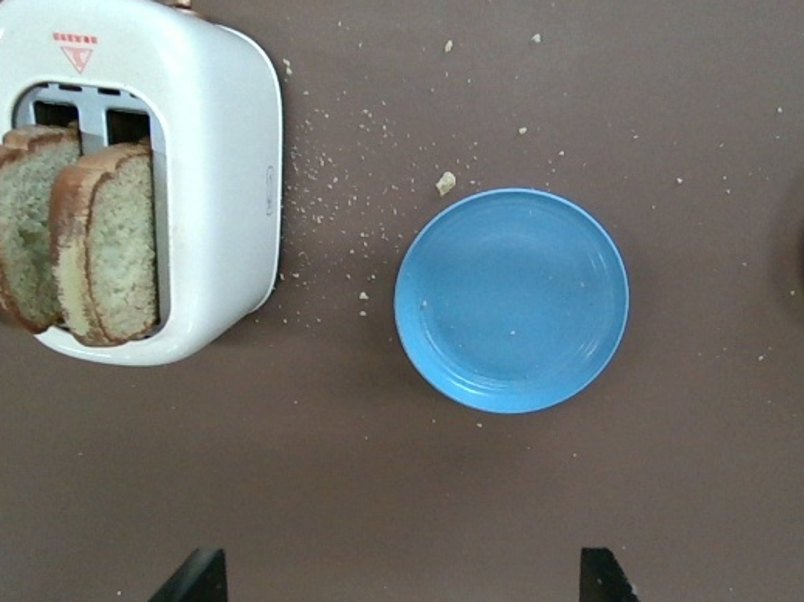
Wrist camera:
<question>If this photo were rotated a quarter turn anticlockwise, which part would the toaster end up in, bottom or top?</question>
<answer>bottom</answer>
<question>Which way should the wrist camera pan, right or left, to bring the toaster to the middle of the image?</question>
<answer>left</answer>
